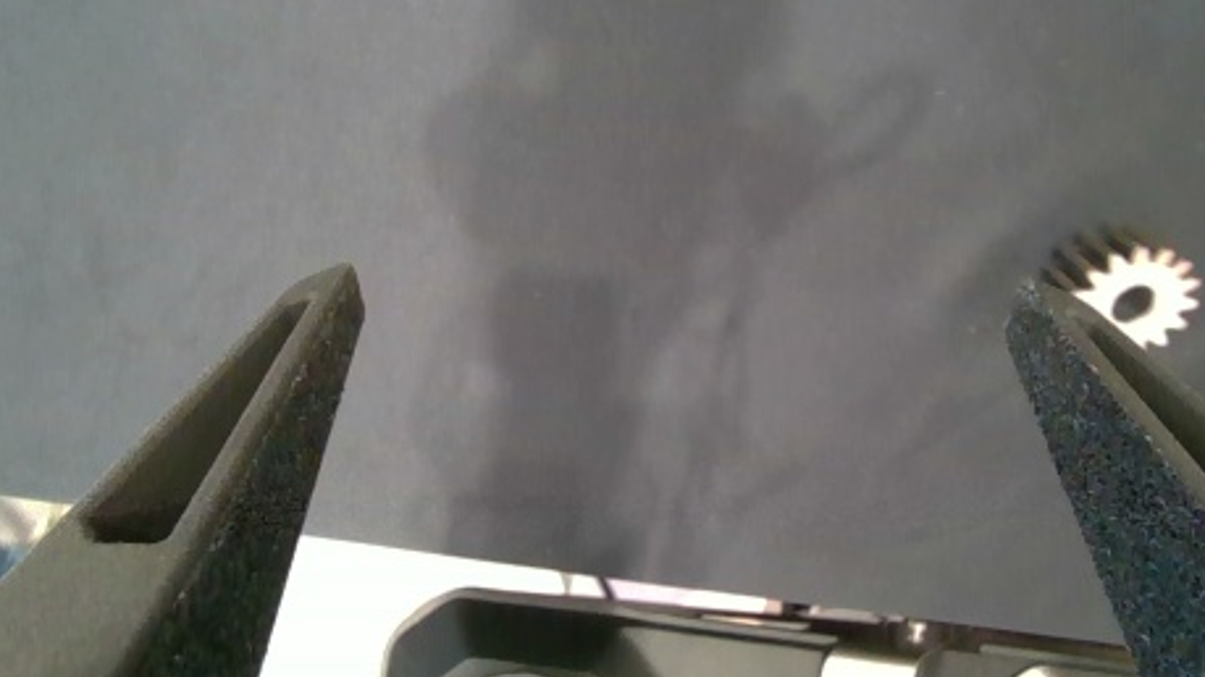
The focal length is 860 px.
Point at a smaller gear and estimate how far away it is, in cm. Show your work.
Position in the image: (1124, 276)
Opposite edges: (1074, 240), (1186, 318)
Size in pixels = sqrt((1186 - 1074)**2 + (318 - 240)**2) = 136 px
Physical size ~ 4.5 cm
Depth = focal length * physical size / size in pixels = 860 * 4.5 / 136 = 28.5 cm
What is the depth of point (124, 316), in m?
0.323
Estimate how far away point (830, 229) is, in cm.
30.6
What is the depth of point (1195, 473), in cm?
8.6
